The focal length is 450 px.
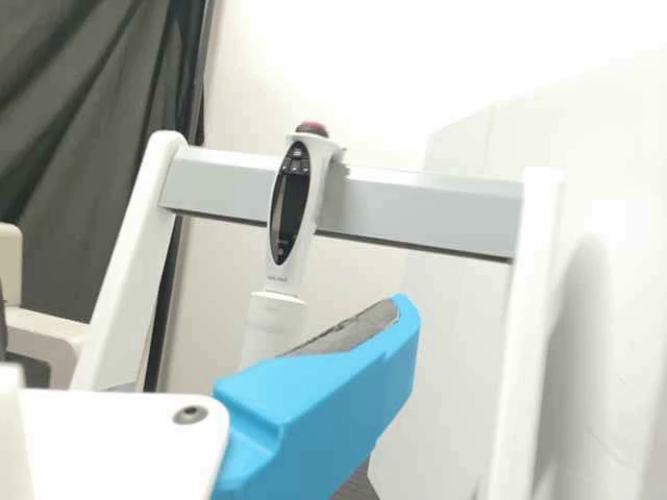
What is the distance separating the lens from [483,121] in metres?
0.438

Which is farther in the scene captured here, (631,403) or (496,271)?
(496,271)

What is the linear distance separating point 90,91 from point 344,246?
2.186ft

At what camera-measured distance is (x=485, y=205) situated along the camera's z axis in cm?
28.3

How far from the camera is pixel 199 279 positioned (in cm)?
119.1

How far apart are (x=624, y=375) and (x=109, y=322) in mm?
317

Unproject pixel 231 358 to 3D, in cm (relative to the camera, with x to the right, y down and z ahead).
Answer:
(-26.9, 27.9, 115.7)

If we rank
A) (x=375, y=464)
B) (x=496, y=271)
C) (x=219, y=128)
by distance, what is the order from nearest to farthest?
(x=496, y=271) → (x=375, y=464) → (x=219, y=128)

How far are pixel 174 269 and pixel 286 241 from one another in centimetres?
100.0

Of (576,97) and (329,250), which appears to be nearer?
(576,97)

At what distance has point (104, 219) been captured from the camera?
1.095m

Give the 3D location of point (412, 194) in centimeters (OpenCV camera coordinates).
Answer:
(4.8, -3.6, 29.5)

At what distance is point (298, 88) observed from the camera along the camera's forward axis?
1163 millimetres

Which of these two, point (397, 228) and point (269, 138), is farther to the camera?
point (269, 138)

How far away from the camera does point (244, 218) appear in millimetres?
321

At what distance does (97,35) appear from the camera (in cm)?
100.1

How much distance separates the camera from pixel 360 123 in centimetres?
111.4

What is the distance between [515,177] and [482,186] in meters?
0.106

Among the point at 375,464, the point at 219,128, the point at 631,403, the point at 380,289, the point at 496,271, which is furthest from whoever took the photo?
the point at 219,128

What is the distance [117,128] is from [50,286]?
39.6 centimetres

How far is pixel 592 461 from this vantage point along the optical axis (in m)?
0.266

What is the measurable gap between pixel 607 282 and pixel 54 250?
1084 millimetres

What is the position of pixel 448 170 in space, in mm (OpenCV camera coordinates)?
(119, -85, 489)
